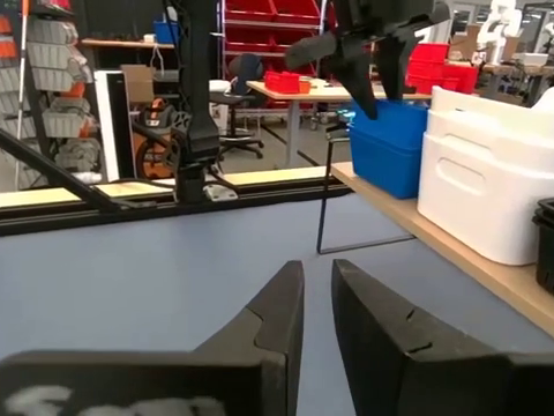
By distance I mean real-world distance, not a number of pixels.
Operator: Kindly provide the distance between the spot at (492, 94) and the spot at (19, 83).
Robot: 3.38 meters.
Operator: Please tell me whether the spot at (19, 83) or the spot at (217, 106) is farther from the camera.
Robot: The spot at (217, 106).
Operator: Estimate the camera's range to the spot at (530, 71).
Robot: 3.18 meters.
